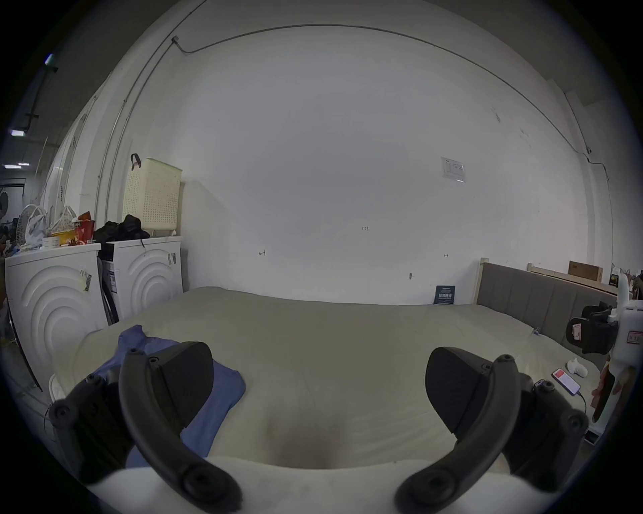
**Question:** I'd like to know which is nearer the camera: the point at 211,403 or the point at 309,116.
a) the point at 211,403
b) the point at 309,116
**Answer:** a

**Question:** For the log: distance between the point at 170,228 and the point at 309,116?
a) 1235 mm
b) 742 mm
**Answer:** a

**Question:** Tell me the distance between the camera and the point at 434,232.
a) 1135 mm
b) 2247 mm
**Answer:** a

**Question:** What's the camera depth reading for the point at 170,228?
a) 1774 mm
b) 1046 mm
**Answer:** b

